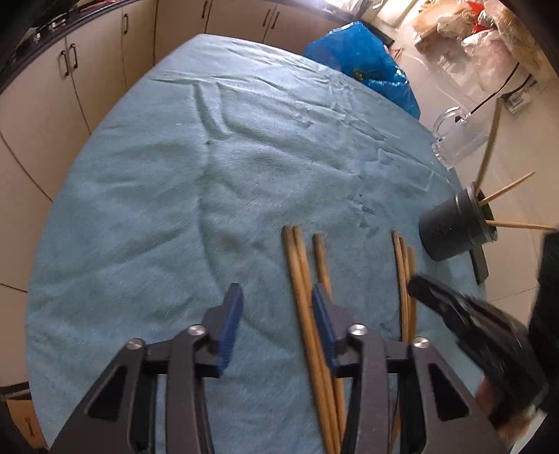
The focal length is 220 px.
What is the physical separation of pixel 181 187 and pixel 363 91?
429 millimetres

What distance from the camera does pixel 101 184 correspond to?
135 millimetres

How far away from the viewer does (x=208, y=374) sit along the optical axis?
6.4 cm

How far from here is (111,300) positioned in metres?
0.112

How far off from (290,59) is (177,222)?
389mm

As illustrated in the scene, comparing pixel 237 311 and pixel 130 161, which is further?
pixel 130 161

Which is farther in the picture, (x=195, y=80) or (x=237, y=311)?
(x=195, y=80)

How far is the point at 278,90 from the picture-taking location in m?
0.257

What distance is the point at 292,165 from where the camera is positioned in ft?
0.688

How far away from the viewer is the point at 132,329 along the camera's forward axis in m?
0.112

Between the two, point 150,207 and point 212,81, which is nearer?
point 150,207

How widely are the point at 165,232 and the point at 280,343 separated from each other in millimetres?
119

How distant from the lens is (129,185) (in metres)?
0.145

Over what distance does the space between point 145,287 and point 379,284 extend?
0.206m

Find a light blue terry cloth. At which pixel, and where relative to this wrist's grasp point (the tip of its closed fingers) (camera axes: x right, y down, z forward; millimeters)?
[174, 210], offset (-80, -53, 23)

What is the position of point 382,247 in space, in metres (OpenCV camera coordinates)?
(0.114, 0.014, 0.213)

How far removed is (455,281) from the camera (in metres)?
0.248

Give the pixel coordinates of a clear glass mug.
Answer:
(458,136)

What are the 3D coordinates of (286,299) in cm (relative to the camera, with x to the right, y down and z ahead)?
(0.7, 5.0, 15.8)
